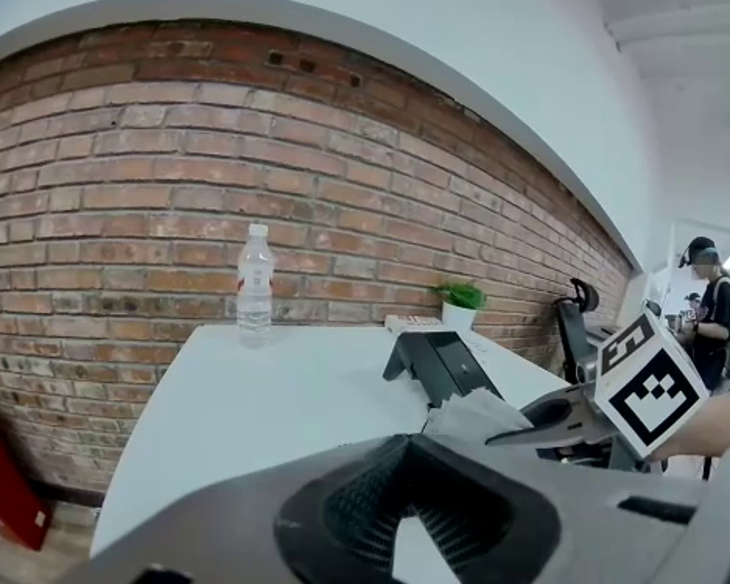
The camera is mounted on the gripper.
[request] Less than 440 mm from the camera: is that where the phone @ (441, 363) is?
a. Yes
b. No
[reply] a.
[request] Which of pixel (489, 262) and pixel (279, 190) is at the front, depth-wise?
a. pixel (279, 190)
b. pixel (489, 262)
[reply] a.
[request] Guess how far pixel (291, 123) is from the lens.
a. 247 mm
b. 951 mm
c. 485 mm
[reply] c.
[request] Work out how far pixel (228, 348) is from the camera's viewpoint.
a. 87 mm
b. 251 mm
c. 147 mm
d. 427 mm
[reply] d.
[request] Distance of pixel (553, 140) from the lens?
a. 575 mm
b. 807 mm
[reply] a.
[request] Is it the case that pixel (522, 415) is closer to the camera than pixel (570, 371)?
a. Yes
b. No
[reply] a.
